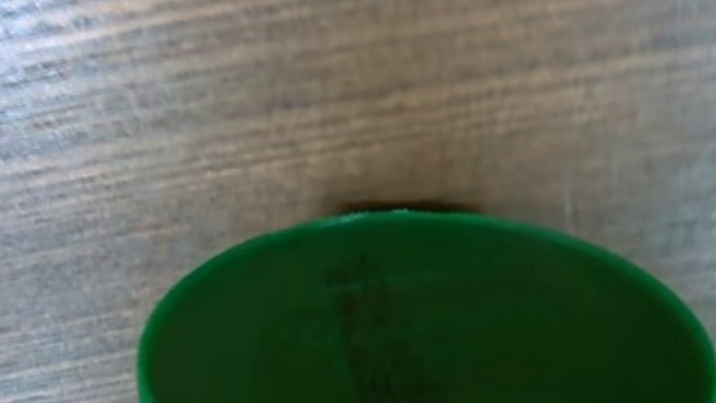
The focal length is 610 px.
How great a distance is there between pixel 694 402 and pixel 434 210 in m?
0.06

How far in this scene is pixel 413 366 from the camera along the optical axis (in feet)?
0.22

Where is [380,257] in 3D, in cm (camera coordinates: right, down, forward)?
(0.3, 0.8, 8.5)

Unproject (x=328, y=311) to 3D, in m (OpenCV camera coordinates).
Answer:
(-0.003, 0.014, 0.075)

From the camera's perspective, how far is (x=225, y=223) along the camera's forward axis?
11.0 centimetres

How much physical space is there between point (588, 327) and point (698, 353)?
0.042ft

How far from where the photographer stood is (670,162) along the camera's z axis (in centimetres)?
10.4

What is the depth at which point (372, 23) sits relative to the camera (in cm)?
9.7

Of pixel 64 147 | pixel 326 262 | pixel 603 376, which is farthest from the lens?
pixel 64 147

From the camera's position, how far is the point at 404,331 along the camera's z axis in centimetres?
7.1

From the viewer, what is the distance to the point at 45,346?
0.396 ft

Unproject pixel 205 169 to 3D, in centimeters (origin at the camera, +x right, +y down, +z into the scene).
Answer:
(-2.5, -0.5, 10.7)

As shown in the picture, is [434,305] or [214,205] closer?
[434,305]

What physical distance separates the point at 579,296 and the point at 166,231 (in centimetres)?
7.2

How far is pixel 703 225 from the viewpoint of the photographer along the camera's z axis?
10.8 centimetres

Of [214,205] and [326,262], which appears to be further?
[214,205]

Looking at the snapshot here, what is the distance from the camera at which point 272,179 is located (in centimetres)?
10.7

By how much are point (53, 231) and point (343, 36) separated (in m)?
0.06

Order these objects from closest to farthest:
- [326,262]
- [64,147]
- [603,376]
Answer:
1. [603,376]
2. [326,262]
3. [64,147]

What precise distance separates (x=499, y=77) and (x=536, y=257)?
0.108ft

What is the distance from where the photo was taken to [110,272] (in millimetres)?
114

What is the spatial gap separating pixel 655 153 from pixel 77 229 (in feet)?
0.34
